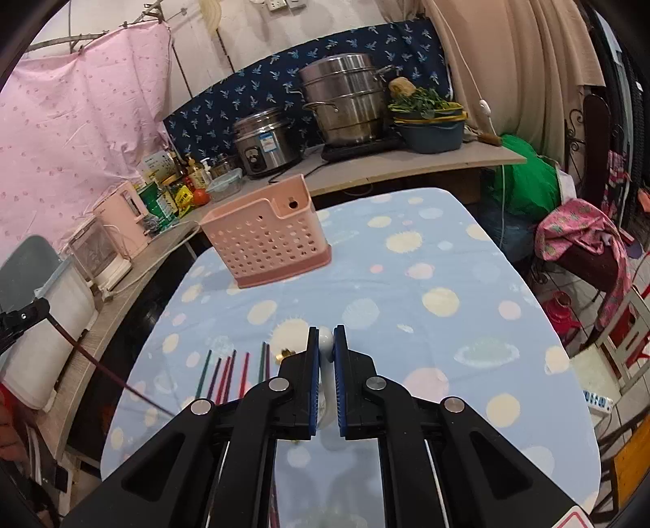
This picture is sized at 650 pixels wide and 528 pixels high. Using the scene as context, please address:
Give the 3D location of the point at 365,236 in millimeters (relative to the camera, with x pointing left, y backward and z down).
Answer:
(-70, -455, -67)

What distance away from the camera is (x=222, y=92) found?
0.916 m

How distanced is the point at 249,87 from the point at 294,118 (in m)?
0.278

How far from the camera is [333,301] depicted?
0.351 metres

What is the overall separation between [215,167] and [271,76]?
0.515m

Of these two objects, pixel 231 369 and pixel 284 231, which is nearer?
pixel 231 369

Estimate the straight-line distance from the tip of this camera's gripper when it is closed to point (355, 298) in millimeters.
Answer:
215

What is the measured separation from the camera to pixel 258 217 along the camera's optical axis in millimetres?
369

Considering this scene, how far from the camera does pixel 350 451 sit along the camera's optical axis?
0.192 m

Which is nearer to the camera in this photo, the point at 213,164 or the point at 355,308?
the point at 355,308

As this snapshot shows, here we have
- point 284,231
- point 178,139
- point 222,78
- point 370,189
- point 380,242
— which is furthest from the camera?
point 178,139

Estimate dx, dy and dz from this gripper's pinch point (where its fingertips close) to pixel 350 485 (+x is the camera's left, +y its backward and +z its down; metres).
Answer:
(-0.020, -0.035, 0.153)

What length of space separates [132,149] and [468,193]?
1.458m

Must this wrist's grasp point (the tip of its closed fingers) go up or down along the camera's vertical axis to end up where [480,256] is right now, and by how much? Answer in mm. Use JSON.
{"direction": "up", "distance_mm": 62}

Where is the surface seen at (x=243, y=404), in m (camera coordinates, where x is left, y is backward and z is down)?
(0.024, -0.062, 0.037)

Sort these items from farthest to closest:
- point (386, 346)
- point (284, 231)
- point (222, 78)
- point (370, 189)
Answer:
point (222, 78)
point (370, 189)
point (284, 231)
point (386, 346)

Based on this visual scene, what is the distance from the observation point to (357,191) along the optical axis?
669mm

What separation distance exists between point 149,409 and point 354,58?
1.001 metres

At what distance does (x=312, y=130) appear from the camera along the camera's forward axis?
42.53 inches

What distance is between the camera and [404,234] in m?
0.423

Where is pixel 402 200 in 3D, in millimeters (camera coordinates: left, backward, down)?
(-168, -527, -161)

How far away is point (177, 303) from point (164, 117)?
121.2 cm

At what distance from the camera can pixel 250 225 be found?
1.221 feet

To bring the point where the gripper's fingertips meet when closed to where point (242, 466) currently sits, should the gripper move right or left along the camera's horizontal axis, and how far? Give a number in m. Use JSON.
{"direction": "left", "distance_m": 0.020}

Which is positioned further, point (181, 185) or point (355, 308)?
point (181, 185)

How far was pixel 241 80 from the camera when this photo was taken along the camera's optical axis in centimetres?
87.8

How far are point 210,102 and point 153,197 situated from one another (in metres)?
0.597
